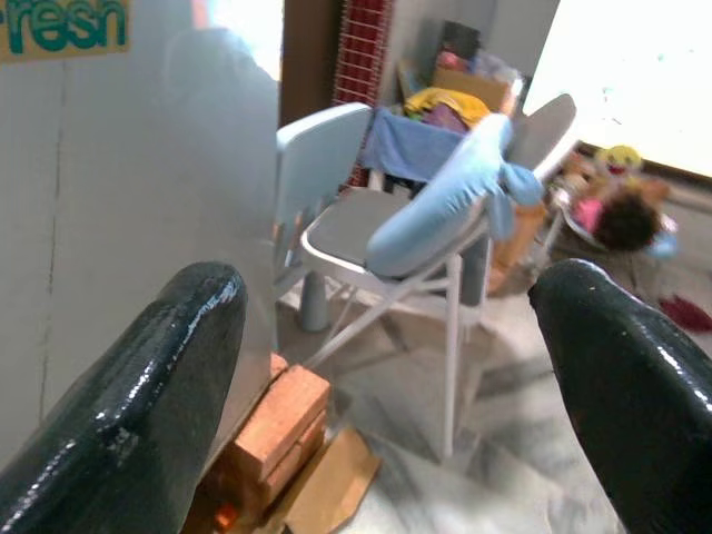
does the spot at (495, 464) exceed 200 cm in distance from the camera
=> nope
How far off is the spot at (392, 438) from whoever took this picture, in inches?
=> It's about 39.7 in away.
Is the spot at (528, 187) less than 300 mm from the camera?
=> nope
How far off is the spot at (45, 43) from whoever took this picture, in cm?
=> 28.2 cm.
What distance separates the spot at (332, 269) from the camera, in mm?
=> I'd say 872 mm.
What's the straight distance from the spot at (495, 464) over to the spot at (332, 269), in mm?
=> roughly 574 mm
